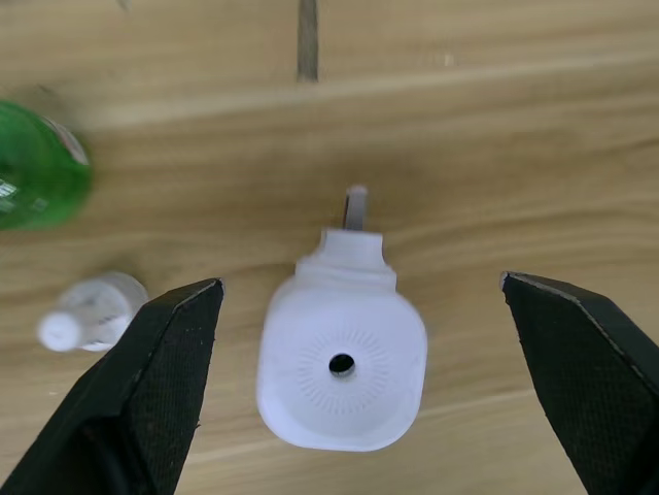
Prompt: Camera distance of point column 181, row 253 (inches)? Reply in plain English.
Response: The scene depth at point column 181, row 253 is 6.5 inches.

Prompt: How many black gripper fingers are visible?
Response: Two black gripper fingers are visible.

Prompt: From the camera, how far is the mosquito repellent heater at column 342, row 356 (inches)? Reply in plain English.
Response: The mosquito repellent heater at column 342, row 356 appears at a camera distance of 4.8 inches.

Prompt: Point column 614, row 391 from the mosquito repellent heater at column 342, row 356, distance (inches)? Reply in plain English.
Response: The 3D distance between point column 614, row 391 and the mosquito repellent heater at column 342, row 356 comes to 2.8 inches.

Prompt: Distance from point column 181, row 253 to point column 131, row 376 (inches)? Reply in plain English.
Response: The distance of point column 131, row 376 from point column 181, row 253 is about 4.3 inches.

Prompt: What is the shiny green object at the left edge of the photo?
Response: It looks like a green bottle, only partly in view.

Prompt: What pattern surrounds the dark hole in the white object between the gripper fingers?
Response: Short lines radiate outward around the hole.

